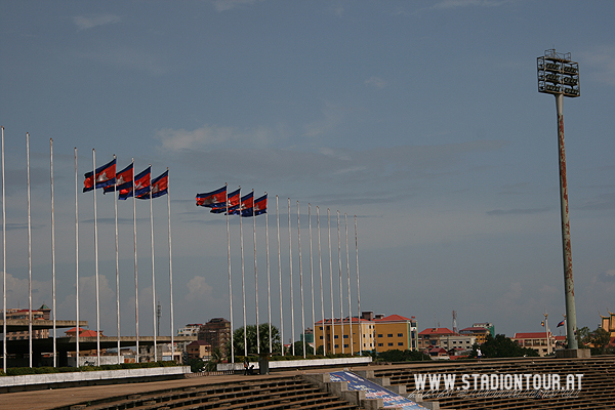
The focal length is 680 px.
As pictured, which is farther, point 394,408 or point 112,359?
point 112,359

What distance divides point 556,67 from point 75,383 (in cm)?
4860

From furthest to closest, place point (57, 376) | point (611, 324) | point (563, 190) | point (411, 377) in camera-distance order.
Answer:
point (611, 324)
point (563, 190)
point (411, 377)
point (57, 376)

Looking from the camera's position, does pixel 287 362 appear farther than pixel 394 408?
Yes

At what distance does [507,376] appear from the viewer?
41.4 meters

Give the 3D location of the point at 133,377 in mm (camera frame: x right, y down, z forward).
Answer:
(-8997, 8943, 35094)

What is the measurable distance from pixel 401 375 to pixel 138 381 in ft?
48.0

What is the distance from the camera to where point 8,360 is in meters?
59.9

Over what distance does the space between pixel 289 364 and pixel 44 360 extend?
32.8m

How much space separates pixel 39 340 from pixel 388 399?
30.6 m

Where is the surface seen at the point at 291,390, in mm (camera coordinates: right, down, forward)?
(-755, 8787, 32188)

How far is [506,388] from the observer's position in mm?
40625

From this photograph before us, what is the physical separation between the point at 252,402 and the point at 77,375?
987 centimetres

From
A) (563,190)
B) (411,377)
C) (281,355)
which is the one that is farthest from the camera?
(563,190)

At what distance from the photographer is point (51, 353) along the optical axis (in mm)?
77812

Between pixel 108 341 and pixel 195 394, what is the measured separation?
33.1m

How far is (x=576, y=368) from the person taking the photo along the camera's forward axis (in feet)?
155

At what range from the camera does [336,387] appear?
110ft

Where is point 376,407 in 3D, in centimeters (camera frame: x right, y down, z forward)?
(330, 964, 3228)

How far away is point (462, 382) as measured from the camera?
3991 cm

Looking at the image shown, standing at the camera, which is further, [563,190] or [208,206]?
[563,190]

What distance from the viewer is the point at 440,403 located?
36.4 m

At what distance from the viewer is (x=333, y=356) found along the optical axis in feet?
166
